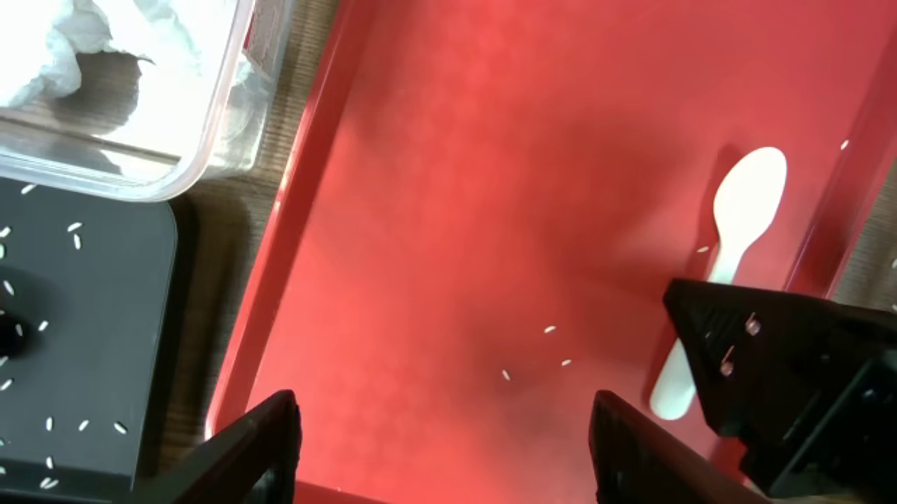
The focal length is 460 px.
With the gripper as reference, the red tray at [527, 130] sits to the right.
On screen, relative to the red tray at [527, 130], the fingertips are lower.
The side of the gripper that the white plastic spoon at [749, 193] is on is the right.
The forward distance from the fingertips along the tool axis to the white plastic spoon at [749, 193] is 0.165 metres.
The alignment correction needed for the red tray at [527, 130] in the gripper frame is 0.041 metres right and 0.025 metres up.
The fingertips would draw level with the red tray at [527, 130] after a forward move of 0.169 metres.
